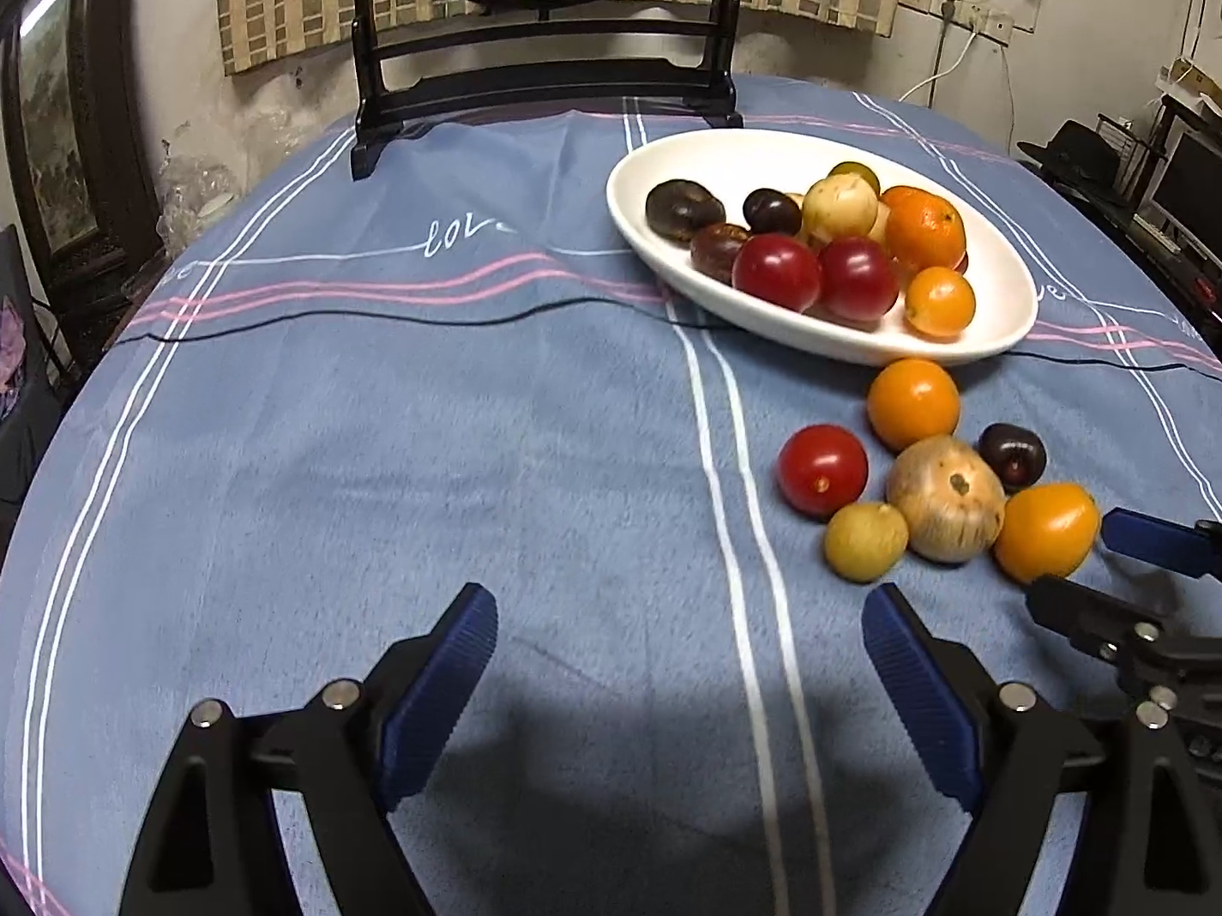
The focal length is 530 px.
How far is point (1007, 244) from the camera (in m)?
0.279
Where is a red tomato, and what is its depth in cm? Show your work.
Position in the image: (821, 469)
Opposite edges: (781, 495), (862, 443)
Size in pixels = sqrt((862 - 781)**2 + (495 - 443)**2) = 96 px
Actual size ~ 3.2 cm
Distance = focal length * actual size / size in pixels = 530 * 3.2 / 96 = 17.7 cm
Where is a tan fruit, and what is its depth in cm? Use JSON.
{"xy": [946, 497], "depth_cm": 15.8}
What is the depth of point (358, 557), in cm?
15.0
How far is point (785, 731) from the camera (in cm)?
13.2
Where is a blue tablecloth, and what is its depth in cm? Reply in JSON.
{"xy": [421, 459], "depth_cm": 17.8}
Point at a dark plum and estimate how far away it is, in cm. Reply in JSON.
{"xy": [1010, 454], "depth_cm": 18.2}
